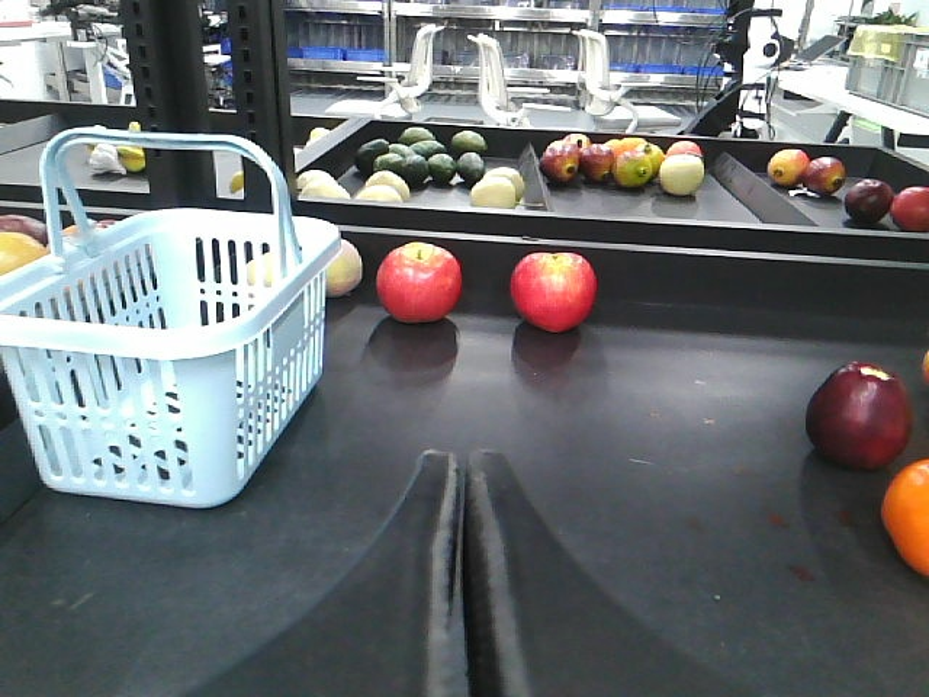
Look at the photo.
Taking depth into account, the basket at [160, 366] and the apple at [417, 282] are 37 cm apart.
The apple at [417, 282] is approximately 10 cm in width.
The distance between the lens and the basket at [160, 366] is 46 cm.
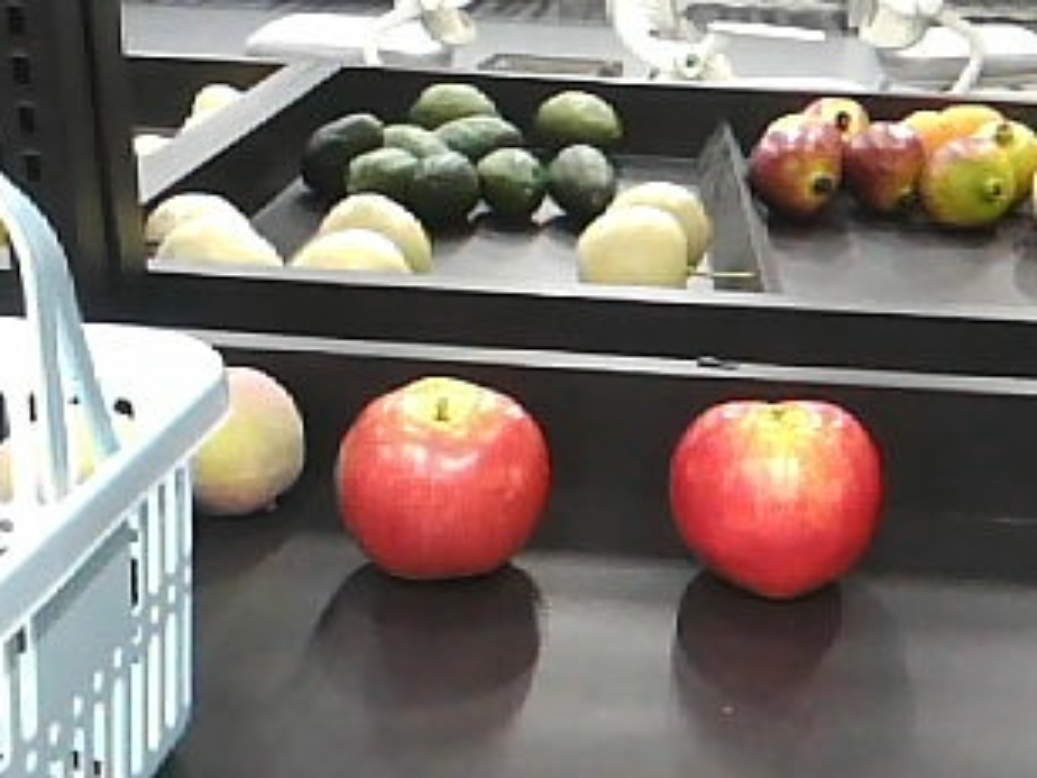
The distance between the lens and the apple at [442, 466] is 74 cm.
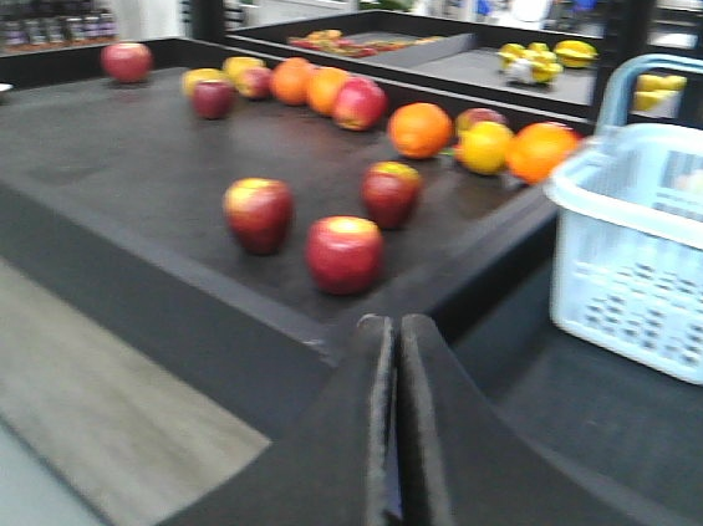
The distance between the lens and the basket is 48 cm.
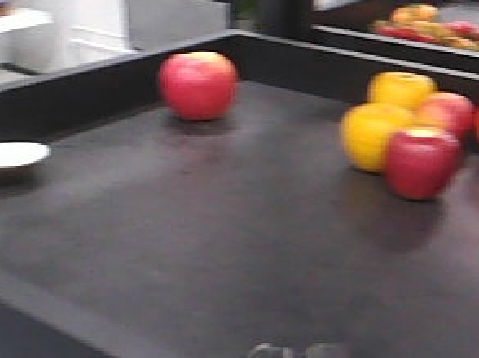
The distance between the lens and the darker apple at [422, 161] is 82 cm.
